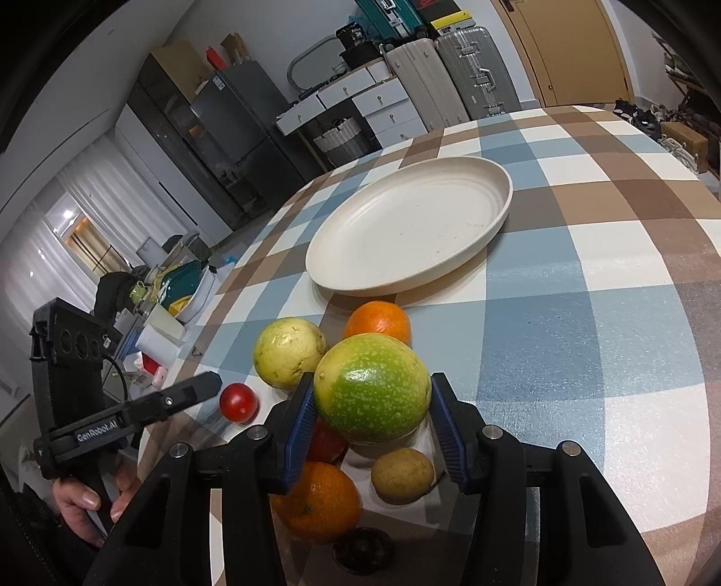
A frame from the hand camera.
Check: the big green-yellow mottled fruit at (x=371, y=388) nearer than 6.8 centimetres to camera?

no

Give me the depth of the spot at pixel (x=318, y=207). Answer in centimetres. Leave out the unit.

43.3

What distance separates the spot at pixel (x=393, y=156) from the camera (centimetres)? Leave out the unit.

43.8

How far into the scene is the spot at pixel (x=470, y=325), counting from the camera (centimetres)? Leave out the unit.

15.4

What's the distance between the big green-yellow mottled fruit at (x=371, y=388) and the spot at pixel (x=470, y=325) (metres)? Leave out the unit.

0.087

